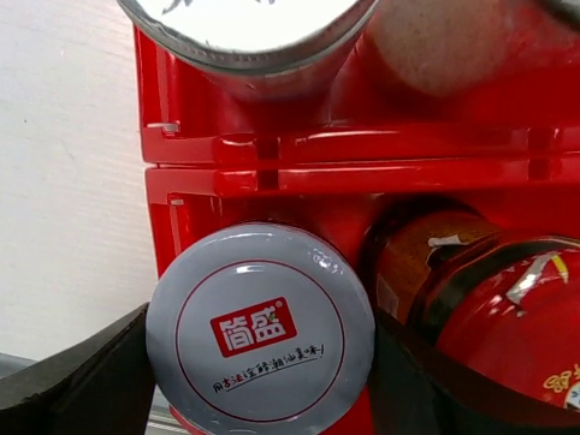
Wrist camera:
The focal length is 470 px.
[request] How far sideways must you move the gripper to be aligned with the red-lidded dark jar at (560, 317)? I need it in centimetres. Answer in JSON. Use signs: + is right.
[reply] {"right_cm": 7}
